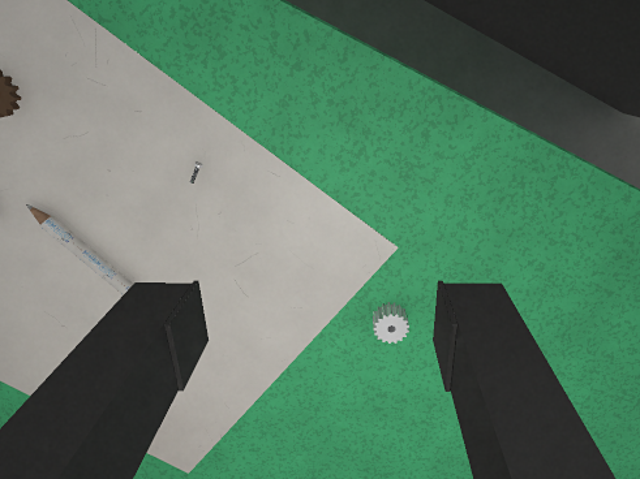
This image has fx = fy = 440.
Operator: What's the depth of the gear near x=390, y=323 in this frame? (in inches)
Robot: 17.5 in.
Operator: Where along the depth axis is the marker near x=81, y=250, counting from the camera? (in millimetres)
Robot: 441 mm.
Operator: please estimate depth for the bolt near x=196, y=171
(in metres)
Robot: 0.408 m.
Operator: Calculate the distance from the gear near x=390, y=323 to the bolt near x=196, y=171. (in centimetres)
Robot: 24.1 cm.
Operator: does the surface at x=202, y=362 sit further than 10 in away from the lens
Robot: Yes.
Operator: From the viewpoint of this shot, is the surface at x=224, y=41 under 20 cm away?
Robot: No.
